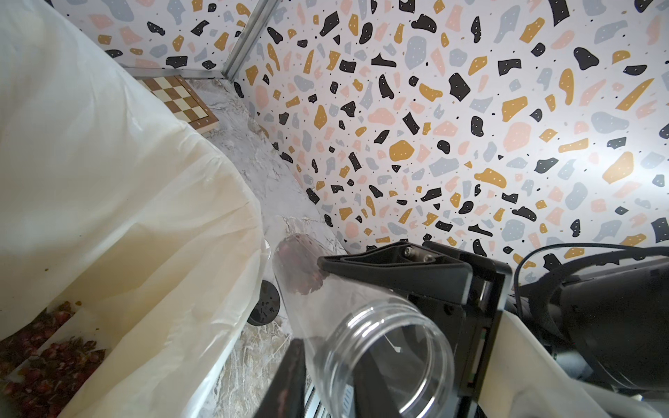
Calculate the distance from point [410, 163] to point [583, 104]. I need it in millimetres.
They're about 346 mm apart.
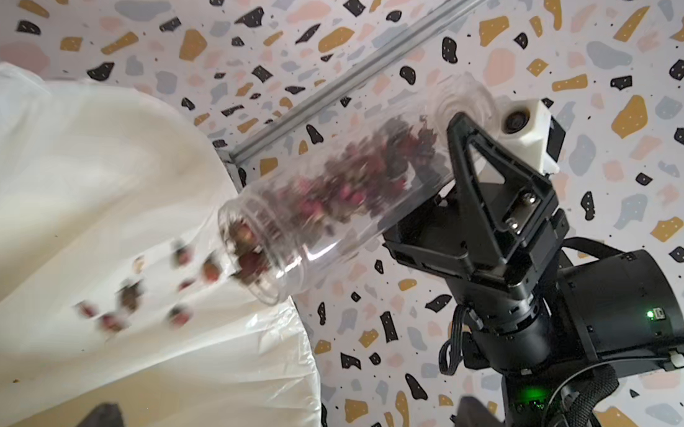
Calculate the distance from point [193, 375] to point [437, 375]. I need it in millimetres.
They're about 582 mm apart.
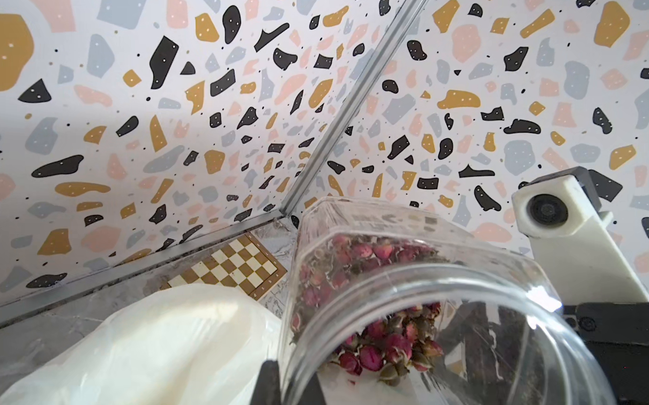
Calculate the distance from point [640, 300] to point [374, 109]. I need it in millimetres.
They're about 594 mm apart.
